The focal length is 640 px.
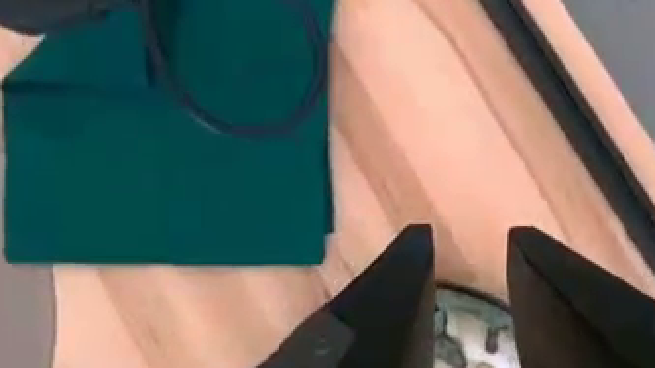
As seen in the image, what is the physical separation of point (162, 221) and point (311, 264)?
0.106 m

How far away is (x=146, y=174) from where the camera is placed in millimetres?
453

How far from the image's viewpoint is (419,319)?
0.241 feet

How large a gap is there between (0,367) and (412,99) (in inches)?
12.92

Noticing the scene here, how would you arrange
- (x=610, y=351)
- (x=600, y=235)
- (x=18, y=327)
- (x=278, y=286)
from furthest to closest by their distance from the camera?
(x=18, y=327) → (x=278, y=286) → (x=600, y=235) → (x=610, y=351)

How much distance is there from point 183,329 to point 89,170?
0.415 feet

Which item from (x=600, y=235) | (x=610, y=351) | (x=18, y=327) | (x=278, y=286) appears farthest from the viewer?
(x=18, y=327)

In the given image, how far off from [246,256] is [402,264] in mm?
354

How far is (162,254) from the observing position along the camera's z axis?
17.64 inches

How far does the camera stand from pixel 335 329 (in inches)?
2.76

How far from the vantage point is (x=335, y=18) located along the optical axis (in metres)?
0.432

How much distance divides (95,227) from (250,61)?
15.3cm

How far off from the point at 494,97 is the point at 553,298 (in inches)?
13.58

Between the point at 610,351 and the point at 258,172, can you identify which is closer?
the point at 610,351

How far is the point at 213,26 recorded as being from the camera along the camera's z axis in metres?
0.449

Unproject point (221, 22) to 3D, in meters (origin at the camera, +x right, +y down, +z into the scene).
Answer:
(-0.071, -0.111, 0.448)

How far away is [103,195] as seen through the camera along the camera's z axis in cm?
45.9

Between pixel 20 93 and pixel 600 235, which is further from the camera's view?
pixel 20 93

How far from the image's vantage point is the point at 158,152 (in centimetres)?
45.3

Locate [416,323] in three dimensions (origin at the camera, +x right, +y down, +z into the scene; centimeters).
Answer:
(1.0, 1.5, 7.1)

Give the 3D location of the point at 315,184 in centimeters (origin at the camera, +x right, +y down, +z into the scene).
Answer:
(-0.6, 0.0, 42.8)

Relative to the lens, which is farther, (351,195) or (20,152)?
(20,152)

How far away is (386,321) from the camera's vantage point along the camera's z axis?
0.232 ft
